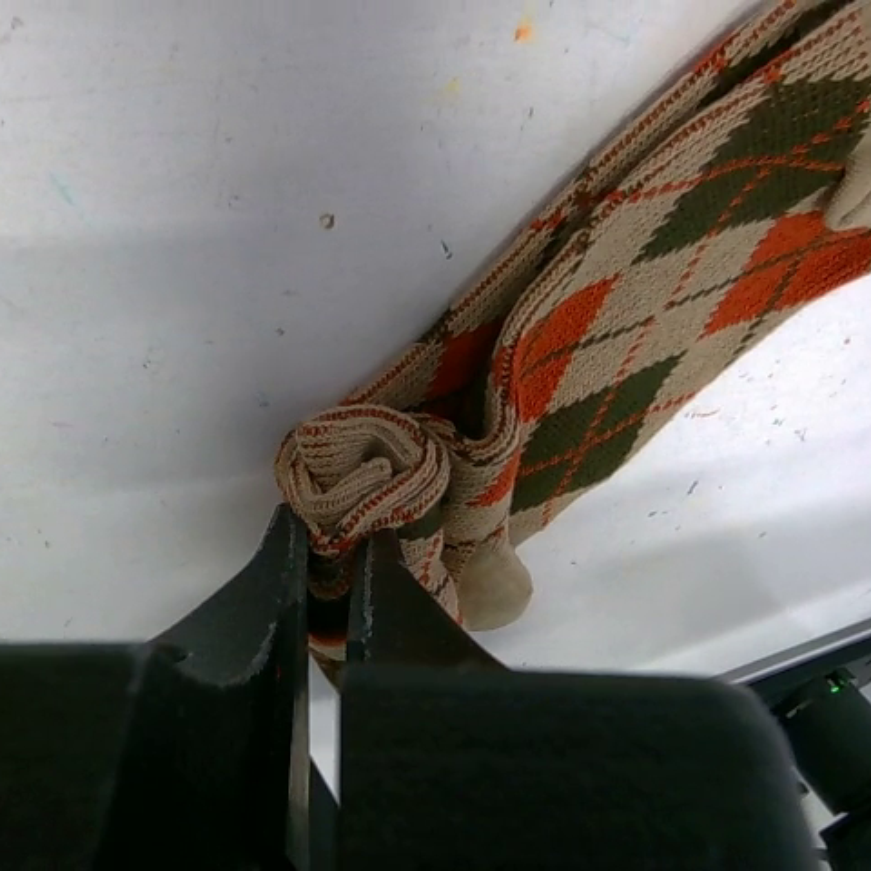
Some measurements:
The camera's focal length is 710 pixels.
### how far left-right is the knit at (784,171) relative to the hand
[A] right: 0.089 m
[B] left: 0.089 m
[A]

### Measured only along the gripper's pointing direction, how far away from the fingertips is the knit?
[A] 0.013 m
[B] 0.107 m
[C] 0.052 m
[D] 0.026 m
[C]

